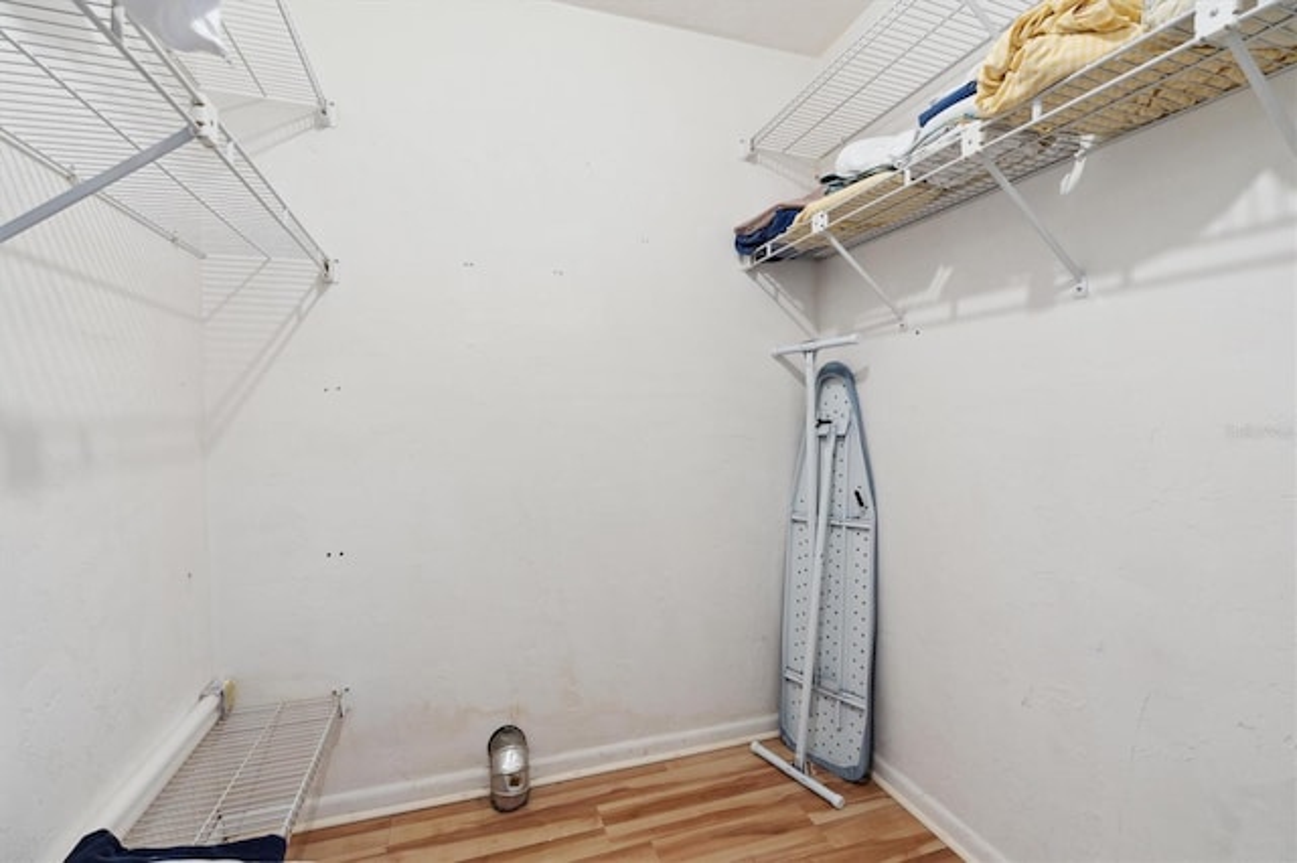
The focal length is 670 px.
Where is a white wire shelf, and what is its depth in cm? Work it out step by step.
Pixel: (244, 776)
Endpoints: (128, 845), (343, 708)
Size in pixels = sqrt((343 - 128)^2 + (845 - 708)^2) = 255 px
True size: about 54.7 cm
Distance from the camera = focal length * true size / size in pixels = 670 * 54.7 / 255 = 143.7 cm
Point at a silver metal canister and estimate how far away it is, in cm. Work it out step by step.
Pixel: (509, 768)
Endpoints: (507, 726), (509, 811)
Size in pixels = sqrt((509 - 507)^2 + (811 - 726)^2) = 85 px
True size: about 22.4 cm
Distance from the camera = focal length * true size / size in pixels = 670 * 22.4 / 85 = 176.6 cm
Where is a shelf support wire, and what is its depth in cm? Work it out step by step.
Pixel: (1036, 223)
Endpoints: (977, 150), (1089, 290)
Size in pixels = sqrt((1089 - 977)^2 + (290 - 150)^2) = 179 px
True size: about 36.0 cm
Distance from the camera = focal length * true size / size in pixels = 670 * 36.0 / 179 = 134.7 cm
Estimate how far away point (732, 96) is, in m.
2.039
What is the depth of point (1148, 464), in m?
1.255
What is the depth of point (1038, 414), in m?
1.445
